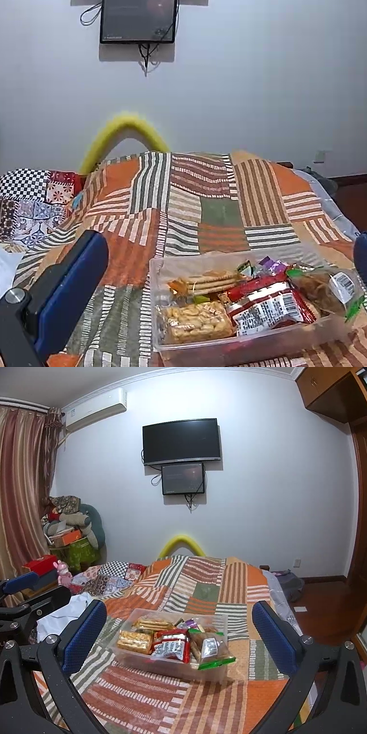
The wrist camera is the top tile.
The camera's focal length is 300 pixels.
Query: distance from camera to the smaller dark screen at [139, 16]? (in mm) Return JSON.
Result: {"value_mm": 1324}
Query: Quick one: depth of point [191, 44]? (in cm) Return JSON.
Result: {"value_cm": 149.4}
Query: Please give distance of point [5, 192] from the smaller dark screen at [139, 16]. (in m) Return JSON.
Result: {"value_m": 1.036}
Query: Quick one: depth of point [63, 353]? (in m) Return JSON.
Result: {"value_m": 0.349}
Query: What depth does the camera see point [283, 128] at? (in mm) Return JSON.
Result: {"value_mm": 1787}
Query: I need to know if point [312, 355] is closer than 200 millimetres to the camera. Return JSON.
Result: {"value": false}
